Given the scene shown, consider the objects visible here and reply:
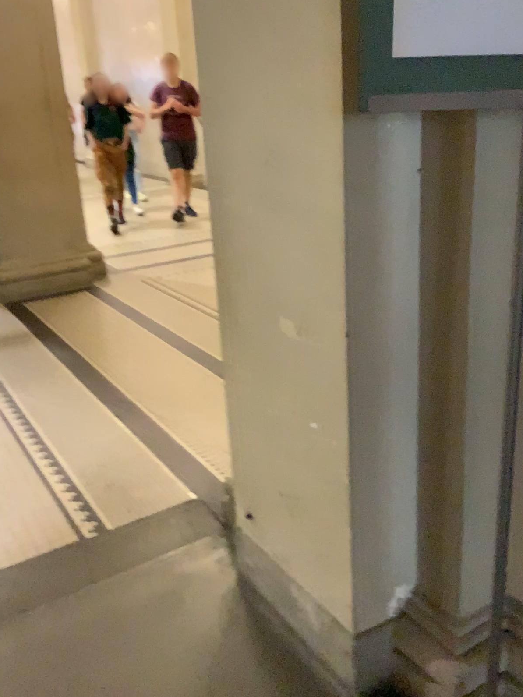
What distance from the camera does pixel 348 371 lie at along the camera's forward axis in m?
1.48

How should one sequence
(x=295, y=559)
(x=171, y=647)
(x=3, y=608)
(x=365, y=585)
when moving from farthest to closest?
(x=3, y=608)
(x=171, y=647)
(x=295, y=559)
(x=365, y=585)

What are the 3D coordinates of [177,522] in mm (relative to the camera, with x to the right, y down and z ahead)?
(-298, 619, 2522)

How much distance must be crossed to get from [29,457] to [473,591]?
206 cm

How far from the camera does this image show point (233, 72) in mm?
1550

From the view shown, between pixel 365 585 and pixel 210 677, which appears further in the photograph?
pixel 210 677

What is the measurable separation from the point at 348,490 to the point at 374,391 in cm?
24

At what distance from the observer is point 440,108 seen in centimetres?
107

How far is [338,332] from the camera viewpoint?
57.4 inches

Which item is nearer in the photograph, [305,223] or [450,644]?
[305,223]

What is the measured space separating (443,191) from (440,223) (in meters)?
0.07

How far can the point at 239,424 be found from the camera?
76.7 inches

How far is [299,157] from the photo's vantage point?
1425 millimetres

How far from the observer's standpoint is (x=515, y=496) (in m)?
1.57

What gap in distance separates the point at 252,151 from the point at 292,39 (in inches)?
10.9

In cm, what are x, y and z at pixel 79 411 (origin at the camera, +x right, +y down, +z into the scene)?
(-88, 30, 341)

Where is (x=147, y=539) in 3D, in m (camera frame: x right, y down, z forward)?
(-0.39, 0.66, 2.45)

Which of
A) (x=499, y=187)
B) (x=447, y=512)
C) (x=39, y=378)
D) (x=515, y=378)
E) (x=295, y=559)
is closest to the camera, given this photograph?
(x=499, y=187)

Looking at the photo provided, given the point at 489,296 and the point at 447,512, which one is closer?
the point at 489,296

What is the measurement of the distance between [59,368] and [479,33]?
3354 millimetres

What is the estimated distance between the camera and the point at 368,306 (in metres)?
1.46

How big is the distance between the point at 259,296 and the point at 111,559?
1.17 metres

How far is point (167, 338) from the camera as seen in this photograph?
4.34 metres
